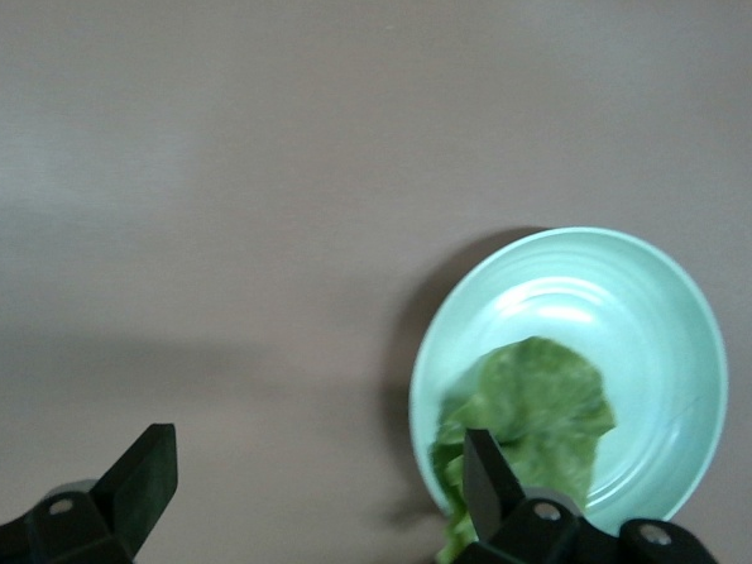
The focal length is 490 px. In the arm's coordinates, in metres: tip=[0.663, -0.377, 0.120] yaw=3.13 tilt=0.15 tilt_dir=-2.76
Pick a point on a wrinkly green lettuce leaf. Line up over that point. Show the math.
Wrinkly green lettuce leaf: pixel (531, 392)
Going straight down, the gripper lands at: (305, 368)
Gap right in the picture ≈ 0.132 m
Gap up in the picture ≈ -0.017 m
Picture right, in the arm's axes = (cos(yaw), sin(yaw)) = (cos(3.13), sin(3.13)) = (-1.000, 0.012)
Picture up, in the arm's axes = (-sin(yaw), cos(yaw)) = (-0.012, -1.000)
Move = gap right × picture right + gap up × picture up = 0.132 × (-1.000, 0.012) + (-0.017) × (-0.012, -1.000) = (-0.132, 0.019) m
New position = tip + move = (0.663, -0.377) + (-0.132, 0.019) = (0.531, -0.358) m
Length of the move = √((-0.132)² + 0.019²) = 0.133 m
Lined up to begin with (within 0.02 m)? 0.133 ≥ 0.02, so no
